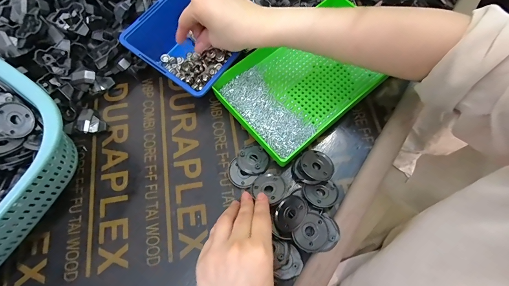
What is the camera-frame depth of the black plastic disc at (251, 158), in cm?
34.0
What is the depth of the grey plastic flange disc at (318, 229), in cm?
30.3
